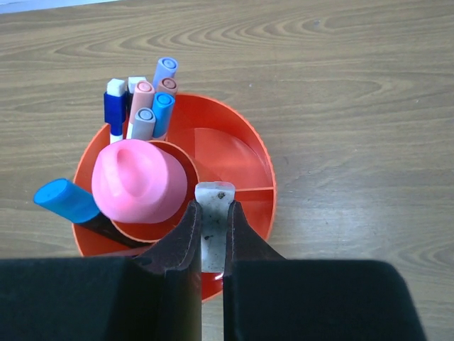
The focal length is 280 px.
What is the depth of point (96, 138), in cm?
20.8
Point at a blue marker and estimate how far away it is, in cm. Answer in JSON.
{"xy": [67, 201], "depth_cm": 17.3}
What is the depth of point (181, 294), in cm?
6.2
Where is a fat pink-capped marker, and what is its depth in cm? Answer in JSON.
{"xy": [138, 181], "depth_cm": 13.1}
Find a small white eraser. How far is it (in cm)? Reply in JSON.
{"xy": [214, 195], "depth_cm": 13.9}
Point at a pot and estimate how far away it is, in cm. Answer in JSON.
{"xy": [230, 153], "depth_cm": 25.7}
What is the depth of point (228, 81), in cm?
30.4
